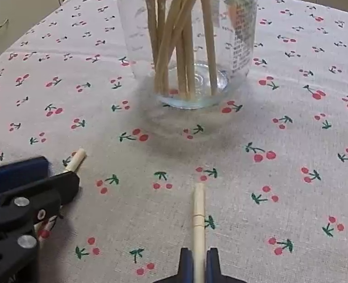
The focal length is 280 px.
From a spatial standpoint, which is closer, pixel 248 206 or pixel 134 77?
pixel 248 206

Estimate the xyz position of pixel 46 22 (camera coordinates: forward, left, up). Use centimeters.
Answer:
(33.9, 17.8, 17.2)

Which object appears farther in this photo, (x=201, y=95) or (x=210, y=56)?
(x=201, y=95)

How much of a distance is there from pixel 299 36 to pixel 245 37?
135 mm

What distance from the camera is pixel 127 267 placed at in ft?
0.41

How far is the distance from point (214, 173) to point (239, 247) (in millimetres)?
45

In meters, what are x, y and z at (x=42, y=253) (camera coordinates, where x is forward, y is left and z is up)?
(0.132, 0.073, -0.057)

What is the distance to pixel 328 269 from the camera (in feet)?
0.36

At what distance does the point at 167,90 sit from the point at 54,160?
8.7 centimetres

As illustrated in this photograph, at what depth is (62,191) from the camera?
0.463ft

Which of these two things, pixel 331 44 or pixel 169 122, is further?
pixel 331 44

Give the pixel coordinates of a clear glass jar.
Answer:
(187, 20)

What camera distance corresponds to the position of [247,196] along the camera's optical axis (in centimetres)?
14.3

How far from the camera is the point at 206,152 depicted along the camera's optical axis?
166 millimetres

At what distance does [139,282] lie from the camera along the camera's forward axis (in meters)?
0.12

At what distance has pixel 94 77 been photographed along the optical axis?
0.761ft

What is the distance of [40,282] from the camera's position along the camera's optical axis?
0.12 metres

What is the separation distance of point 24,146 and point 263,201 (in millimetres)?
167
